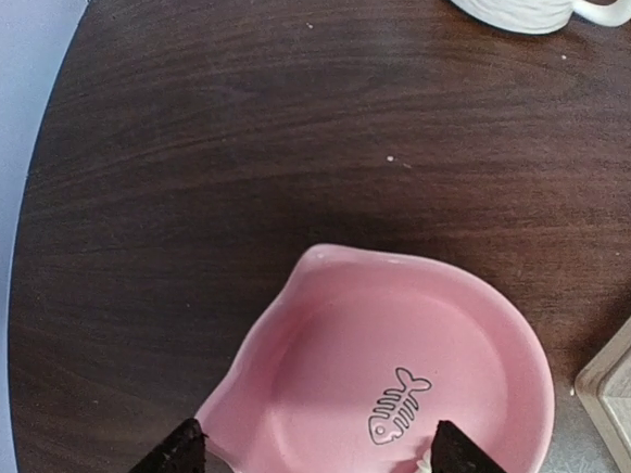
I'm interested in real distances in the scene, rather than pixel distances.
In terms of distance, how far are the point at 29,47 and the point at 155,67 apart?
195 millimetres

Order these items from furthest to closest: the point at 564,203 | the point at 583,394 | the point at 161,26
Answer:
the point at 161,26 → the point at 564,203 → the point at 583,394

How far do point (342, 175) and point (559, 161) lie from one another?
121mm

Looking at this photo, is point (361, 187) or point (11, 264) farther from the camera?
point (11, 264)

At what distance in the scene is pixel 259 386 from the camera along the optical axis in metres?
0.146

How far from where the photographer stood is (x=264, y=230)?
0.605ft

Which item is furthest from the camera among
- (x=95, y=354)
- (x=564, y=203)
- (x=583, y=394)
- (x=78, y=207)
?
(x=78, y=207)

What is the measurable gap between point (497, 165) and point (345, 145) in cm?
8.1

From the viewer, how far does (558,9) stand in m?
0.162

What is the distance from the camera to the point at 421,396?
0.144m

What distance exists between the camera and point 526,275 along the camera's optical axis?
0.517 ft

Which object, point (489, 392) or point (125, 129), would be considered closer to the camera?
point (489, 392)

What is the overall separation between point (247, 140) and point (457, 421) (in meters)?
0.179

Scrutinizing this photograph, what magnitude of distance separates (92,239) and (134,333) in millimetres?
69

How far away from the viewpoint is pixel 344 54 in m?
0.203

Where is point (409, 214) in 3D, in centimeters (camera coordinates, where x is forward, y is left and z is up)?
(17.4, -4.6, 1.1)

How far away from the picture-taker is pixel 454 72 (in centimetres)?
18.9

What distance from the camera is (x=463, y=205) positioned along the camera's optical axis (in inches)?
6.72

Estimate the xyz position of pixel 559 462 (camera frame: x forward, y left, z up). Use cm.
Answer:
(13.1, -12.4, -11.3)

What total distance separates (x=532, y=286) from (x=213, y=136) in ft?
0.627

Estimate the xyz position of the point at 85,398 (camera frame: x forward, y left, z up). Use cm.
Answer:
(17.9, 14.2, -9.9)

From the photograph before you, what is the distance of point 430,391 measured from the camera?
144mm

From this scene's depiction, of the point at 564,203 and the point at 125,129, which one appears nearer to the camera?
the point at 564,203
